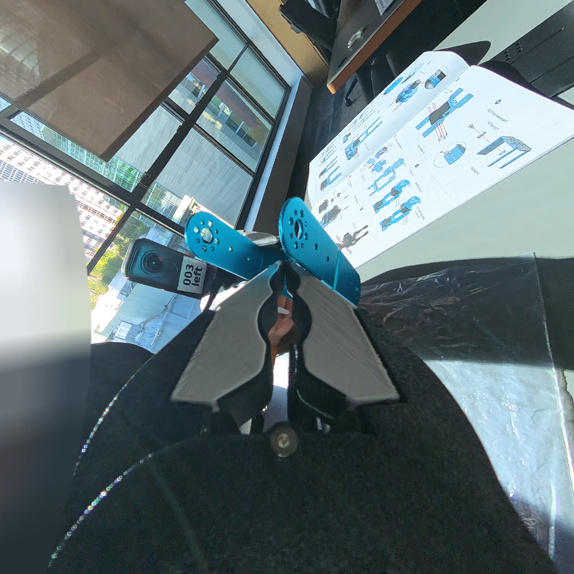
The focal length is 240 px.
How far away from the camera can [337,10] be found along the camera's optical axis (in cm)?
265.6

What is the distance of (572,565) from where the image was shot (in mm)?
114

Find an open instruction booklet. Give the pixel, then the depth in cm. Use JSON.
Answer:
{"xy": [435, 149], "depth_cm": 30.1}

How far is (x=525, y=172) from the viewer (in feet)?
0.694

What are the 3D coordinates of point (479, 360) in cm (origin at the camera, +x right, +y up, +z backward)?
(14.1, -5.4, -17.7)

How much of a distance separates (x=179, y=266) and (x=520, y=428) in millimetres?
308

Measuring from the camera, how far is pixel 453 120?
0.296 m

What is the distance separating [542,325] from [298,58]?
5.048m

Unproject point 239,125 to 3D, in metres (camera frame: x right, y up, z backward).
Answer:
(-0.594, 2.008, -2.998)

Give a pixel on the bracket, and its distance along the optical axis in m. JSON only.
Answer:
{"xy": [313, 245], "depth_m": 0.112}

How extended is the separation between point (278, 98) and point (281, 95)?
0.473 ft

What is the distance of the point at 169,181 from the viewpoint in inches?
83.48

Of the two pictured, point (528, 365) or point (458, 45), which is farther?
point (458, 45)

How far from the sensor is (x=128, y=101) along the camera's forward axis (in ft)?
5.804

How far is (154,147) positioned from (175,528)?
2.644 meters

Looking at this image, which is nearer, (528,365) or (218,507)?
(218,507)

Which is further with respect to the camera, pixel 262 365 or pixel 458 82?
pixel 458 82

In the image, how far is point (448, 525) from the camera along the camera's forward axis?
4.1cm

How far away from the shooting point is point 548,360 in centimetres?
15.0
